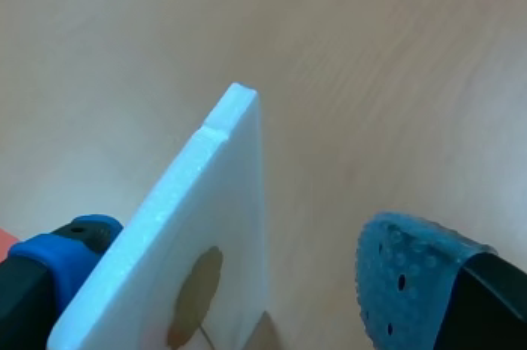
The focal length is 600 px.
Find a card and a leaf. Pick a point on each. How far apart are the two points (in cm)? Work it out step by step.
Card: at (187, 227), depth ≈ 9.8 cm
Leaf: at (198, 290), depth ≈ 11.3 cm
Offset in the image plane ≈ 1.3 cm
Depth offset = 11.3 - 9.8 = 1.5 cm
Straight-line distance = sqrt(offset in the image plane^2 + depth offset^2) = sqrt(1.3^2 + 1.5^2) = 2.0 cm
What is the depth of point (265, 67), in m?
0.218
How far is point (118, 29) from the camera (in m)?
0.234
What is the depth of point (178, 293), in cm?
10.4
